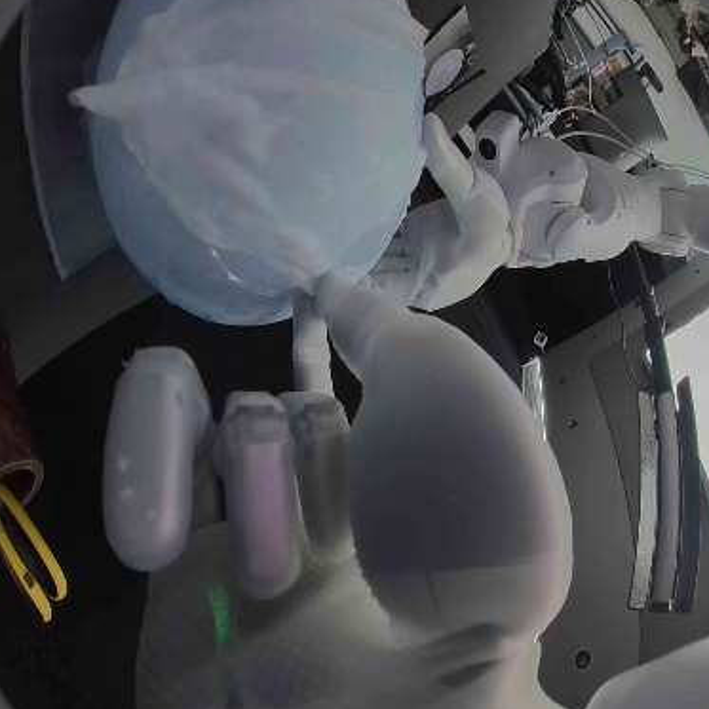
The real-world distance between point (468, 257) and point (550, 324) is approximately 112.9in.
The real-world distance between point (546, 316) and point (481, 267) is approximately 110.8in.
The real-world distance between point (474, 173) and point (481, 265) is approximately 2.9in.
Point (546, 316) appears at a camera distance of 89.0in.
